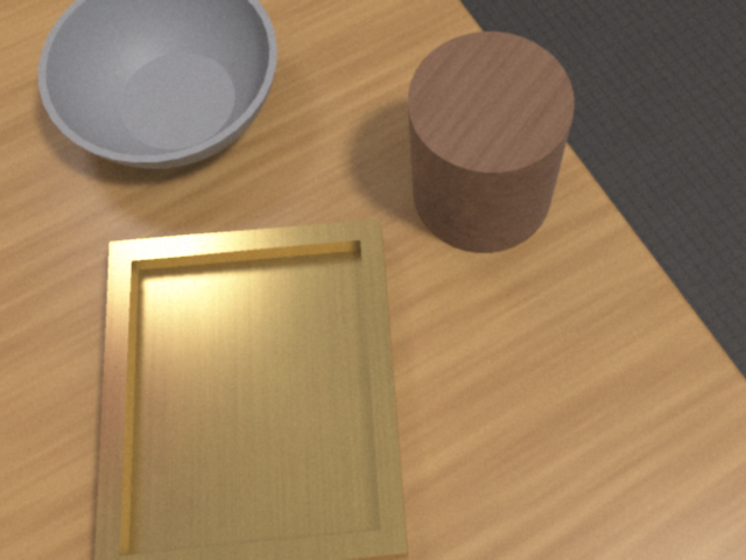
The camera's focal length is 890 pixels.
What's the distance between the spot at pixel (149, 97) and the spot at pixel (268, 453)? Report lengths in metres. 0.166
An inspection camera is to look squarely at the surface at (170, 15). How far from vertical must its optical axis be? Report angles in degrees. 54
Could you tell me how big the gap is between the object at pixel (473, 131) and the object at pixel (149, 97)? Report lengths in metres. 0.060
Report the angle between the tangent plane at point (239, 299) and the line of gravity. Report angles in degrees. 90
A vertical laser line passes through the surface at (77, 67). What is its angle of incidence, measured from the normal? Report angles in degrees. 59
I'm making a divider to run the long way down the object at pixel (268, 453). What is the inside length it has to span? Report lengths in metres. 0.108
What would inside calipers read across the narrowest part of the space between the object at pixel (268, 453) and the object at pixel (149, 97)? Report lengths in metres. 0.028
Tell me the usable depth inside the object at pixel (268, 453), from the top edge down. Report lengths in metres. 0.009
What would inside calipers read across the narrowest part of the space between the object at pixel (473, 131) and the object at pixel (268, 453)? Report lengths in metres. 0.017
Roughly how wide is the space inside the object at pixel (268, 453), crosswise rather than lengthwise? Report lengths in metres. 0.087
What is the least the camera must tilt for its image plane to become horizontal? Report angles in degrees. 23
